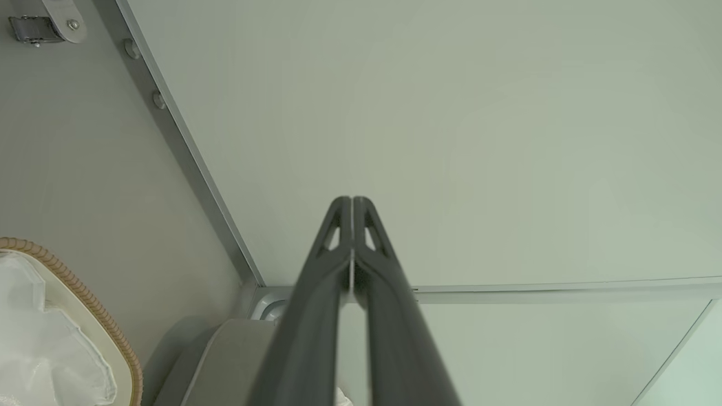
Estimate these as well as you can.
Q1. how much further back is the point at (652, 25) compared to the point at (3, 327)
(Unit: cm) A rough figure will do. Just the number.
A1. 13

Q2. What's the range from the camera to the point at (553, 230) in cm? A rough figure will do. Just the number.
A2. 74

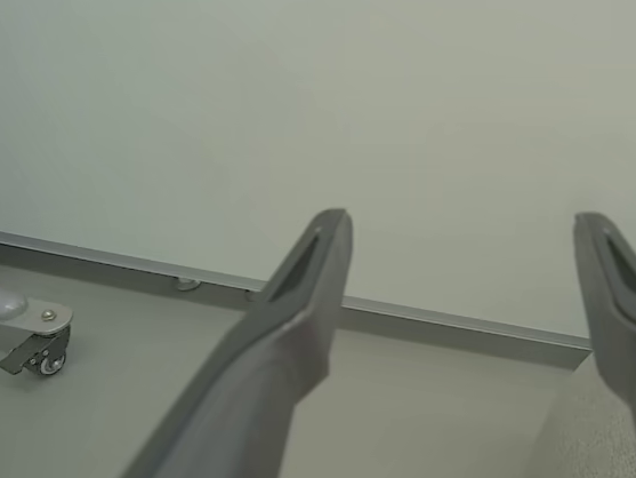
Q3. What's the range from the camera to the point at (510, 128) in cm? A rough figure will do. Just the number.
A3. 57

